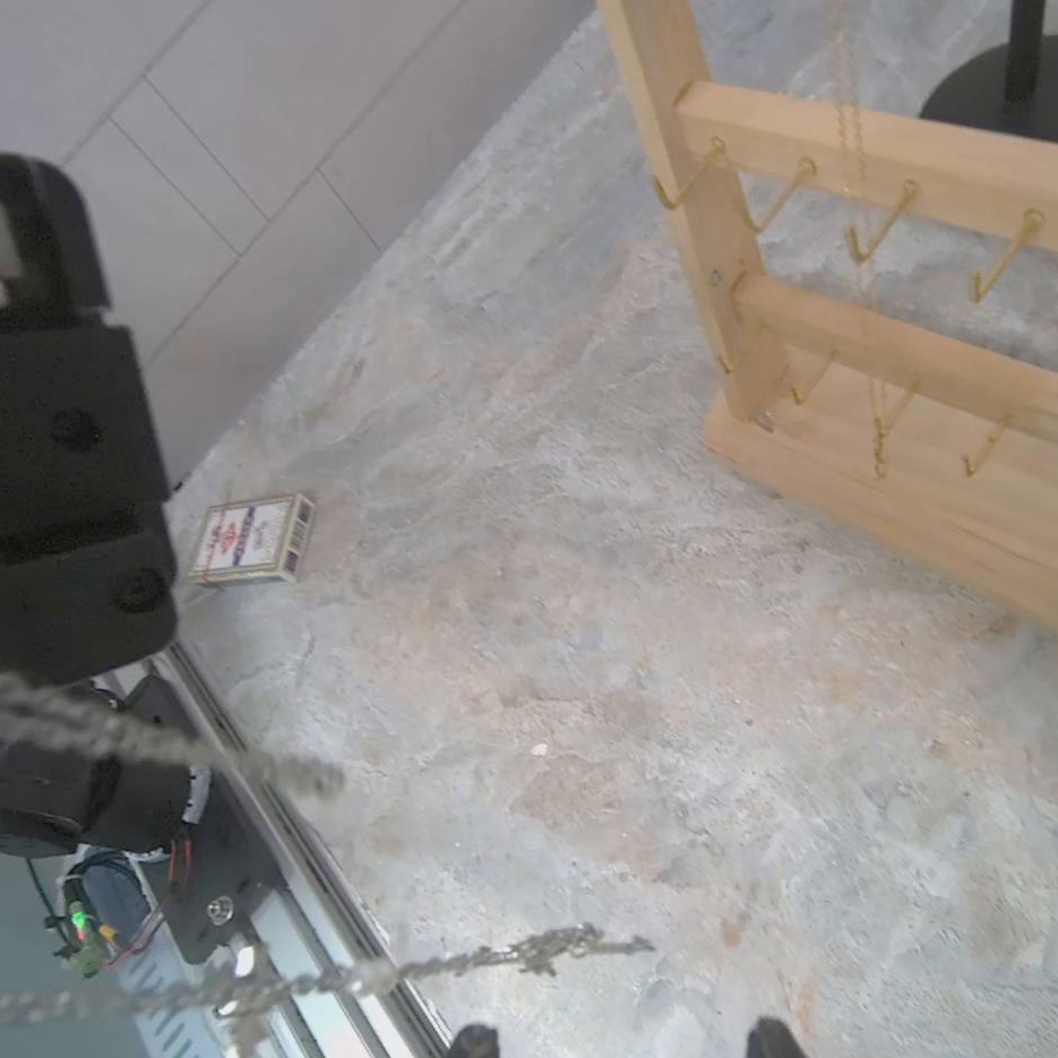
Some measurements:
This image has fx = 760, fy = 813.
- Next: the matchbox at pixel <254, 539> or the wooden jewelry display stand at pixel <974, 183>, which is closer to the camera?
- The wooden jewelry display stand
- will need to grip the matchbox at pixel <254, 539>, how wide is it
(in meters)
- 0.063 m
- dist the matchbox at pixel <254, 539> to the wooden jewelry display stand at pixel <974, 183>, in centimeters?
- 50.0 cm
